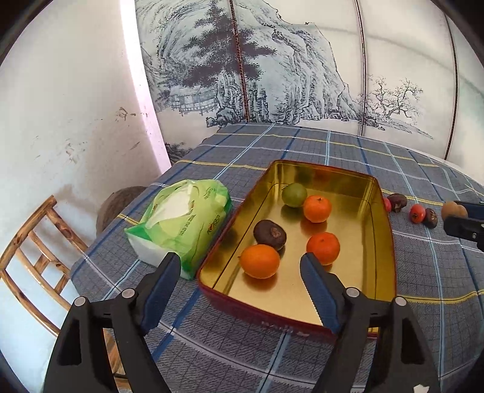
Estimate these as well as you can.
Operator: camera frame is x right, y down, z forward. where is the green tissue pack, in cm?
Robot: (-6.5, 1.3, 19.8)
